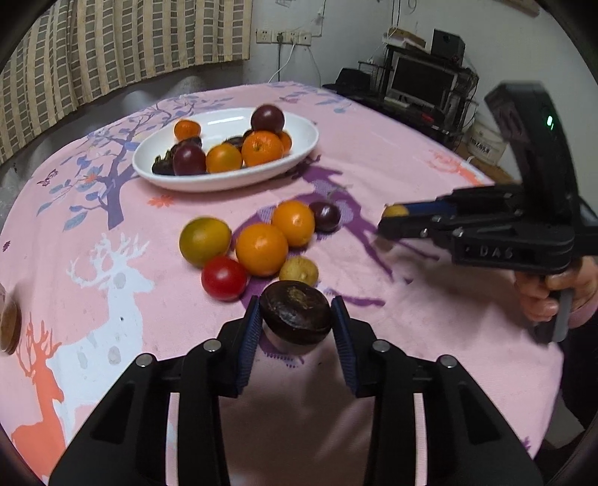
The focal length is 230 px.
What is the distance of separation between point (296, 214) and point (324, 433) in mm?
152

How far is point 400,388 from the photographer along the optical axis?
0.054 metres

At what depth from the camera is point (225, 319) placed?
0.144 metres

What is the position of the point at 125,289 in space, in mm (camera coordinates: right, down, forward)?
(-138, 35, 147)

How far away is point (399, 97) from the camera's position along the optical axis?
48.18 inches

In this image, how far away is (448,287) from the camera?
0.549ft

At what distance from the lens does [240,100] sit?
1.623ft

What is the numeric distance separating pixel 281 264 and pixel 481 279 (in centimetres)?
19.7

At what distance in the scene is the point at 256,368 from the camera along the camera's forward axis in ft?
0.405

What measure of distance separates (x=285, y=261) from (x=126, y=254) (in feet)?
0.487

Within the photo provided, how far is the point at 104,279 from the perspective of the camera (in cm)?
14.9

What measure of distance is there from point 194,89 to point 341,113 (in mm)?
841

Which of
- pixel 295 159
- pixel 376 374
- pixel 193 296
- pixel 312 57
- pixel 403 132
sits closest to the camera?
pixel 376 374

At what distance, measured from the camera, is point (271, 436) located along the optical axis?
0.314 ft

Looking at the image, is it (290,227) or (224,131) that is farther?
(224,131)

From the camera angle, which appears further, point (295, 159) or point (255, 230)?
point (295, 159)

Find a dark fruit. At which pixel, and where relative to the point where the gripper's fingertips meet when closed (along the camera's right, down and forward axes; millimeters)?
(296,312), offset (1, -4, -27)

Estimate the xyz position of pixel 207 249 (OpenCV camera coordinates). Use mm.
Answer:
(-62, 2, 154)
